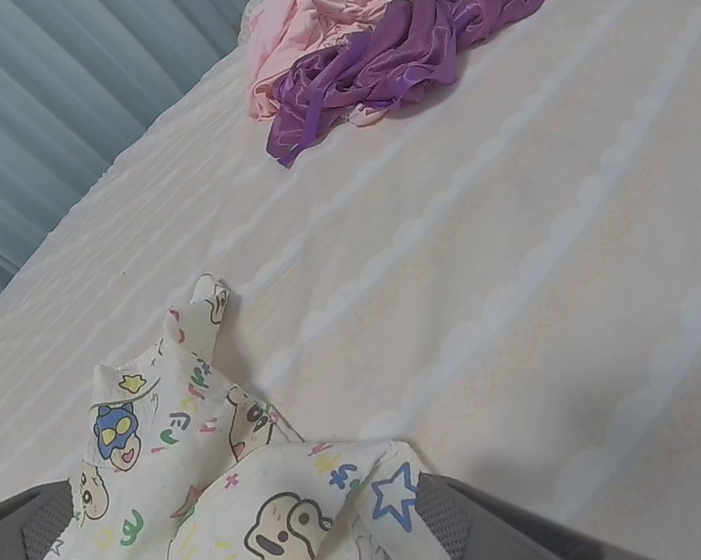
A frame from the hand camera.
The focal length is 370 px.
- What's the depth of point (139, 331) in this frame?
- about 12.2 in
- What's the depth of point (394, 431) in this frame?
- about 6.5 in
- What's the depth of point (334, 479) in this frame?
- about 5.4 in
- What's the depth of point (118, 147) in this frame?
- about 46.8 in
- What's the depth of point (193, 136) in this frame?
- about 24.3 in
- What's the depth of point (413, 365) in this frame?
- about 7.2 in
